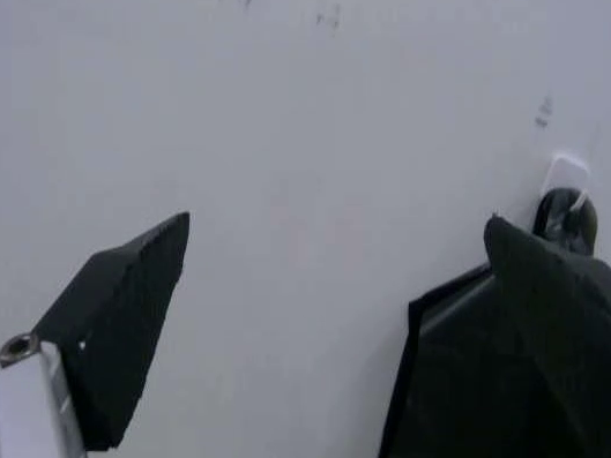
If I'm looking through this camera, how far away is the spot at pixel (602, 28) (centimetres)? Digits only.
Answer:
44.7
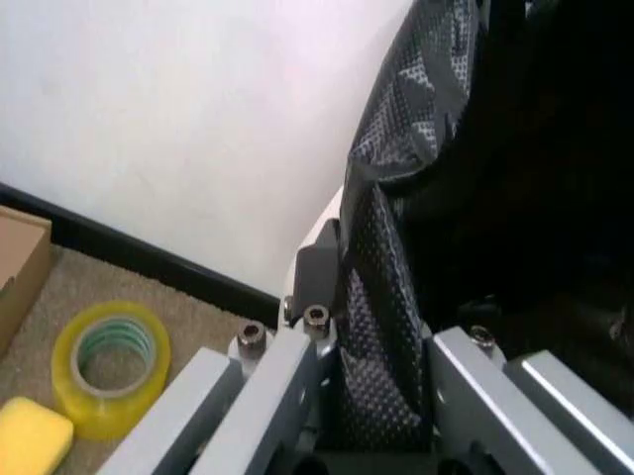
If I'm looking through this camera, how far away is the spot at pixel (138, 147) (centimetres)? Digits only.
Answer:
40.6
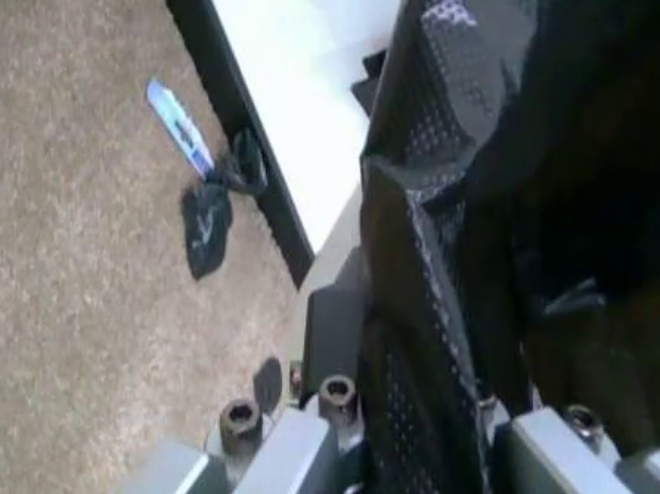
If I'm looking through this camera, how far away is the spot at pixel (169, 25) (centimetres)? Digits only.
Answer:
48.2
